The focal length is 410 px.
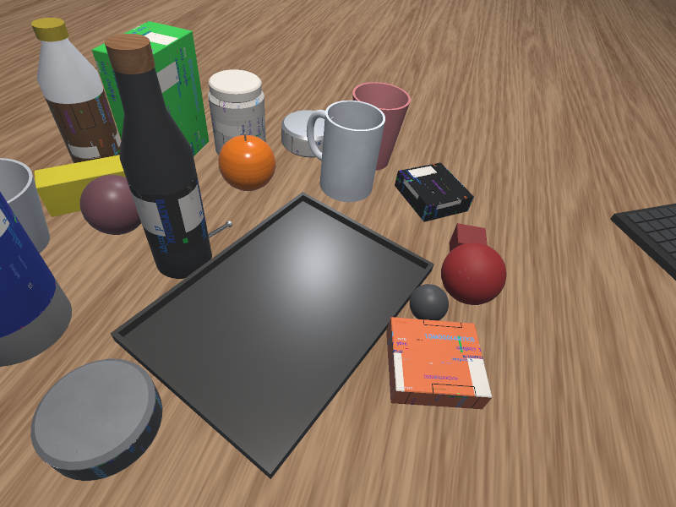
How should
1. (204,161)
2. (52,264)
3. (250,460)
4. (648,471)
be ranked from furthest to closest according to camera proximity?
(204,161) → (52,264) → (648,471) → (250,460)

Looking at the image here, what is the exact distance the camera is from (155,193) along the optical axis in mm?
361

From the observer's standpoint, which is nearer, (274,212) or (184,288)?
(184,288)

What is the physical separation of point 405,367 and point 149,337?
240 millimetres

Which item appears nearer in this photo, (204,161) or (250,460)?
(250,460)

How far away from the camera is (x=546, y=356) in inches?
16.58

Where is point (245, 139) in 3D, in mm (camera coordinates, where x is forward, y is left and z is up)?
(514, 115, 142)

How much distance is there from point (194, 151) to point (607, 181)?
0.634m

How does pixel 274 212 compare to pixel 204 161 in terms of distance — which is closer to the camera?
pixel 274 212

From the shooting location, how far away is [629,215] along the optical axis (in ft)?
1.867

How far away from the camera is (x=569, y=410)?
1.258 ft

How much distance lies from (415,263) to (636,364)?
24.6 centimetres

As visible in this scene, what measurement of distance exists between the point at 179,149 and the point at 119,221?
14.6cm

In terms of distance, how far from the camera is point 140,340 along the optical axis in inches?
15.26

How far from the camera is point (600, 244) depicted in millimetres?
547

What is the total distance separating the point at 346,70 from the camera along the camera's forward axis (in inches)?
33.22

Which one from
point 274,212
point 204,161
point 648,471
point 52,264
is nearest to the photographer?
point 648,471

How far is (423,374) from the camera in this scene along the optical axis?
0.365 metres

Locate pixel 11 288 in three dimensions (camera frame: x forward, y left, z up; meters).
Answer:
(0.322, 0.253, -0.027)

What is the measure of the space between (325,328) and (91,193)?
0.282 metres

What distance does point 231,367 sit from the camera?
1.241 feet

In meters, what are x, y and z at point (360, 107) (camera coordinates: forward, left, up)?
(0.534, -0.029, 0.188)

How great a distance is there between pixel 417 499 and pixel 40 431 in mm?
282
